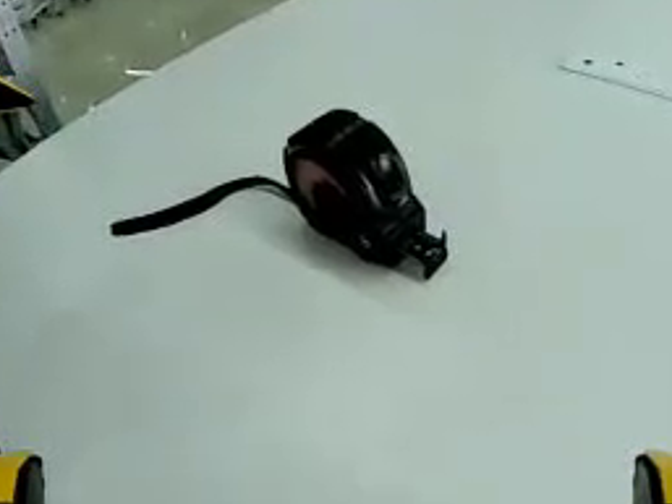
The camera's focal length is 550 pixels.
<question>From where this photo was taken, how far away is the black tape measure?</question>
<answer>32.3 cm</answer>
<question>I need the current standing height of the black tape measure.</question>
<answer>8.4 cm</answer>
